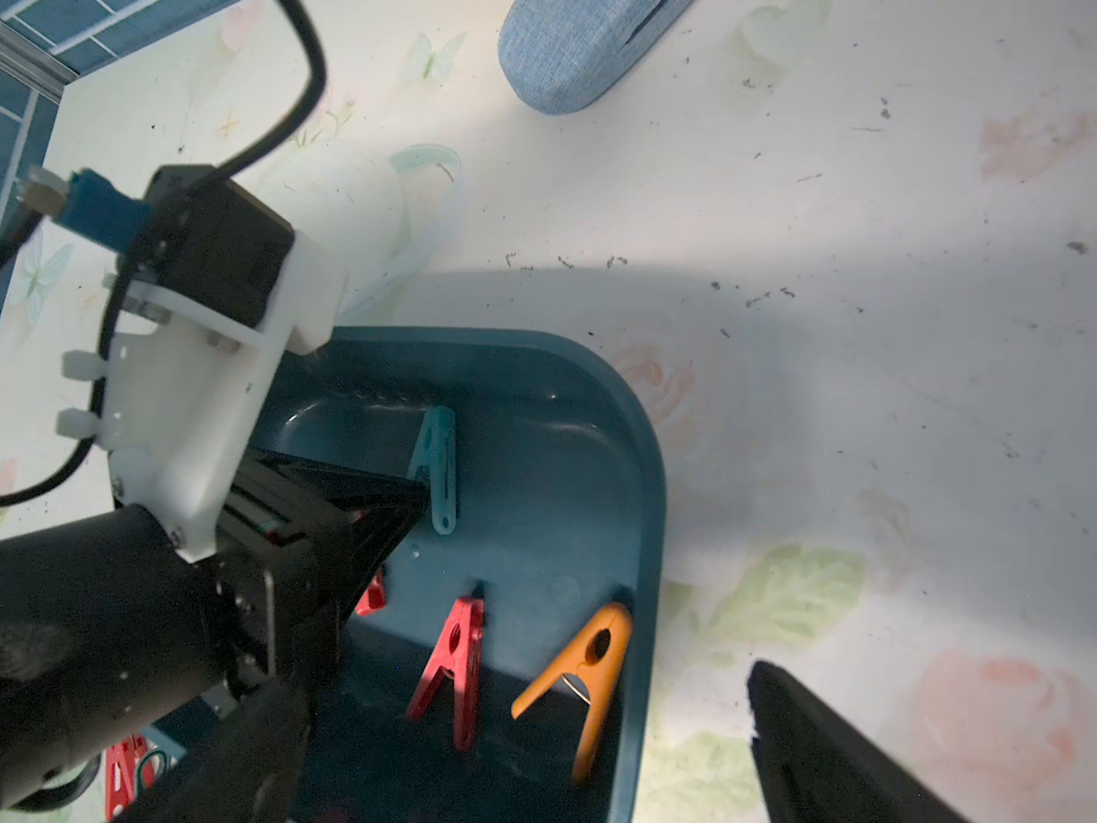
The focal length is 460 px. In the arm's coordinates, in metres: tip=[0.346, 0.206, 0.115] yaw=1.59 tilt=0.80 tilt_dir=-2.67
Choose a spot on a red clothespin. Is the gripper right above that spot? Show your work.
Red clothespin: pixel (456, 663)
Going straight down, the gripper lands at: (613, 626)
Gap right in the picture ~ -0.068 m
Gap up in the picture ~ -0.018 m
Picture right, in the arm's axes = (cos(yaw), sin(yaw)) = (cos(1.59), sin(1.59)) = (-0.019, 1.000)
Picture up, in the arm's axes = (-sin(yaw), cos(yaw)) = (-1.000, -0.019)
Move = gap right * picture right + gap up * picture up = -0.068 * (-0.019, 1.000) + (-0.018) * (-1.000, -0.019) = (0.019, -0.068) m
Target = tip + move = (0.346, 0.206) + (0.019, -0.068) = (0.365, 0.138) m
Length of the move = sqrt(0.019**2 + (-0.068)**2) = 0.071 m
Lined up (within 0.02 m)? 0.071 >= 0.02, so no
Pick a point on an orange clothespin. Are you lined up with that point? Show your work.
Orange clothespin: pixel (589, 655)
Going straight down, the gripper lands at: (613, 626)
Gap right in the picture ~ -0.010 m
Gap up in the picture ~ -0.010 m
Picture right, in the arm's axes = (cos(yaw), sin(yaw)) = (cos(1.59), sin(1.59)) = (-0.019, 1.000)
Picture up, in the arm's axes = (-sin(yaw), cos(yaw)) = (-1.000, -0.019)
Move = gap right * picture right + gap up * picture up = -0.010 * (-0.019, 1.000) + (-0.010) * (-1.000, -0.019) = (0.010, -0.010) m
Target = tip + move = (0.346, 0.206) + (0.010, -0.010) = (0.356, 0.196) m
Length of the move = sqrt(0.010**2 + (-0.010)**2) = 0.014 m
Lined up (within 0.02 m)? 0.014 < 0.02, so yes
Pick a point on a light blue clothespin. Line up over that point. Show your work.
Light blue clothespin: pixel (438, 471)
Going straight down, the gripper lands at: (613, 626)
Gap right in the picture ~ -0.082 m
Gap up in the picture ~ 0.060 m
Picture right, in the arm's axes = (cos(yaw), sin(yaw)) = (cos(1.59), sin(1.59)) = (-0.019, 1.000)
Picture up, in the arm's axes = (-sin(yaw), cos(yaw)) = (-1.000, -0.019)
Move = gap right * picture right + gap up * picture up = -0.082 * (-0.019, 1.000) + 0.060 * (-1.000, -0.019) = (-0.058, -0.083) m
Target = tip + move = (0.346, 0.206) + (-0.058, -0.083) = (0.288, 0.123) m
Length of the move = sqrt((-0.058)**2 + (-0.083)**2) = 0.101 m
Lined up already (within 0.02 m)? 0.101 >= 0.02, so no
